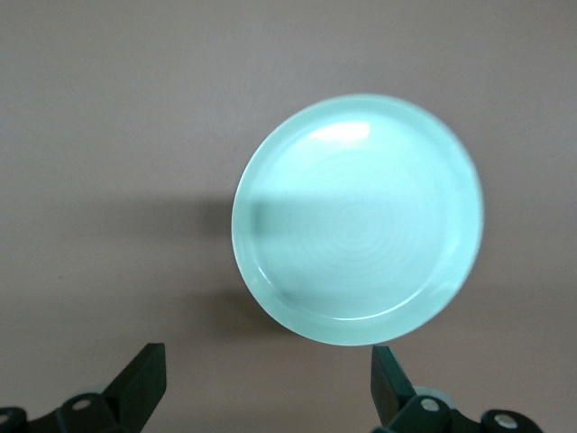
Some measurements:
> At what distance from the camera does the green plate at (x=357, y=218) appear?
0.275 meters.
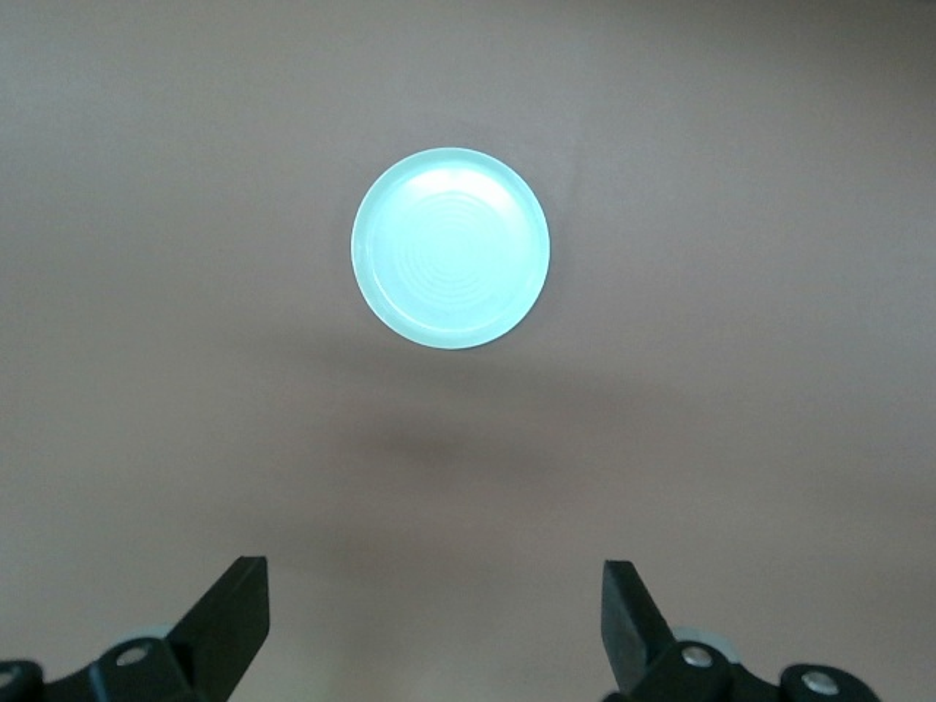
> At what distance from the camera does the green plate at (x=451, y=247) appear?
0.540 meters.
